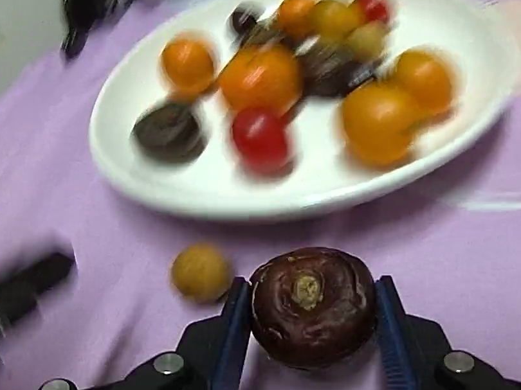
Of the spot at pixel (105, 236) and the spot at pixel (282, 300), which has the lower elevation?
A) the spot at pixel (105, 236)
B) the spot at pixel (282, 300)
A)

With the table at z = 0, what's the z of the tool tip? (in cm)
1.9 centimeters

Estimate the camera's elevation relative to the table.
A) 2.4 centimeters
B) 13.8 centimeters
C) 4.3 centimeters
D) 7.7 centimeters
B)

